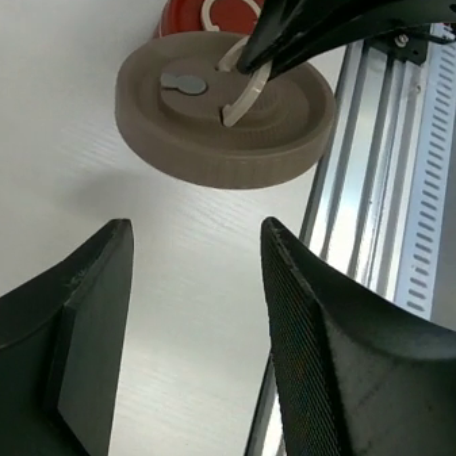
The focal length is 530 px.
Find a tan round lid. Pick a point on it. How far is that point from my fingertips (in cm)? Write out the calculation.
Where the fingertips would meet: pixel (193, 232), depth ≈ 14.9 cm
Tan round lid: pixel (172, 89), depth ≈ 27.1 cm
Ahead = object depth − fingertip depth = 27.1 − 14.9 = 12.2 cm
Right of the fingertips ≈ -1.0 cm
Down from the fingertips ≈ -5.7 cm
Distance = √(ahead² + right² + down²) = √(12.2² + (-1.0)² + (-5.7)²) = 13.5 cm
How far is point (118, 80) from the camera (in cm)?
26.8
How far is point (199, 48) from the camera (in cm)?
29.6
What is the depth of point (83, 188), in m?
0.404
